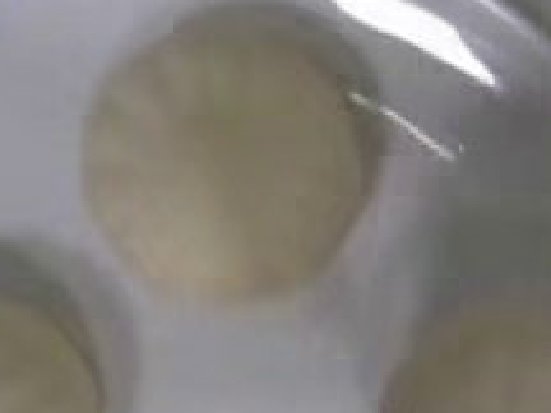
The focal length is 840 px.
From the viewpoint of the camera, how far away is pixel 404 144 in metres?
0.284

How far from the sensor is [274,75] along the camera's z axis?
0.275 m

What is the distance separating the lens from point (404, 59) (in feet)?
0.927

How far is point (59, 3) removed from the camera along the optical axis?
0.906 feet

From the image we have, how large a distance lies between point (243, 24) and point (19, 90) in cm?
7.2

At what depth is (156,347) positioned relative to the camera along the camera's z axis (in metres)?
0.292

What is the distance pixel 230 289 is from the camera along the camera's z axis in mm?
279

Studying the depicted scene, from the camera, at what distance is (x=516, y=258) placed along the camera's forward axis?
0.916ft

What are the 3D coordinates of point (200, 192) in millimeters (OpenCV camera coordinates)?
(-22, -4, 275)

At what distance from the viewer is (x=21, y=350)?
0.288m

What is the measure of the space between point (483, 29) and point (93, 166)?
13.6cm

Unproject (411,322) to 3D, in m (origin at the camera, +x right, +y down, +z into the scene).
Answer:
(0.047, 0.040, 0.283)

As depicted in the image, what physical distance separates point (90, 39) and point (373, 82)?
0.089 metres

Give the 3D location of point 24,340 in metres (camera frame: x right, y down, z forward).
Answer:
(-0.077, 0.043, 0.289)

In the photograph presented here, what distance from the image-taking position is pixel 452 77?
0.281m

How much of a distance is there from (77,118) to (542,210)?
155mm

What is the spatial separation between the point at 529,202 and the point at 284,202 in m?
0.083

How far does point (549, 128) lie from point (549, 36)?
0.036 meters
